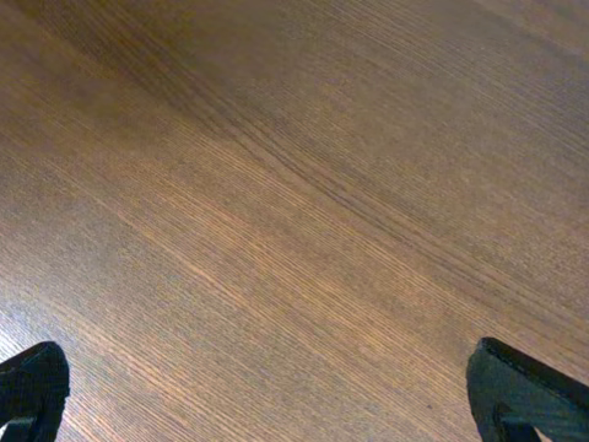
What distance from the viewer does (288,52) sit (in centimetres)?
36.2

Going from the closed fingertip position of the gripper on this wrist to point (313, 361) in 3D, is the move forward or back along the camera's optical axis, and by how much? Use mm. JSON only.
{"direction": "forward", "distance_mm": 182}

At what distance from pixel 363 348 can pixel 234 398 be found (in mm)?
96

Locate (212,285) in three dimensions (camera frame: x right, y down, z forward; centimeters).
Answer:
(-6.0, 4.7, 28.7)

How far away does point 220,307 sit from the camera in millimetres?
282

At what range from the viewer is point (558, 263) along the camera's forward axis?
1.054 feet

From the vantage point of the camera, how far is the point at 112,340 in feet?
0.876

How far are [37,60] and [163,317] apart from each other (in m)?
0.252

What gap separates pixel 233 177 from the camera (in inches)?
12.44

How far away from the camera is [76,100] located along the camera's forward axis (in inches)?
12.76

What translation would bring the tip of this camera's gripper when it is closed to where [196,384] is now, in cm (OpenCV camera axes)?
(-6.0, 7.6, 16.9)

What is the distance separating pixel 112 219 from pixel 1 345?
11.1 centimetres

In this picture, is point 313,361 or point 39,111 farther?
point 39,111

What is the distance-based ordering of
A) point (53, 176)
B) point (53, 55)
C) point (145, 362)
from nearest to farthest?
point (145, 362) → point (53, 176) → point (53, 55)

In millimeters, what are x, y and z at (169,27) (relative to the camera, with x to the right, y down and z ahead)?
(-114, -177, 358)

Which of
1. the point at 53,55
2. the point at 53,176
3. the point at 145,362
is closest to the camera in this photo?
the point at 145,362

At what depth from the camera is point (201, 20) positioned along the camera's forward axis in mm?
364

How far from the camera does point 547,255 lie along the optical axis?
322 mm

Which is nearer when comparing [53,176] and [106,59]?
[53,176]

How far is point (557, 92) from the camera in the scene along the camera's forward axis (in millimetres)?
377

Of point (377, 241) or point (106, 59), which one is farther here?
point (106, 59)

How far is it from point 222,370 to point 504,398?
8.56 inches

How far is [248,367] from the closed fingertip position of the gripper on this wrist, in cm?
19.0

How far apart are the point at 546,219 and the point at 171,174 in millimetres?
306

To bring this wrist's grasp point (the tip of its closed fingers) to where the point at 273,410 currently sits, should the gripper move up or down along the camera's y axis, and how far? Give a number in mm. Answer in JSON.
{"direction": "down", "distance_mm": 93}

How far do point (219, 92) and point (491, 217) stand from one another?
24.9 centimetres

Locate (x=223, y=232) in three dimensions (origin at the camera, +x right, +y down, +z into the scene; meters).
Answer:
(-0.054, 0.009, 0.300)
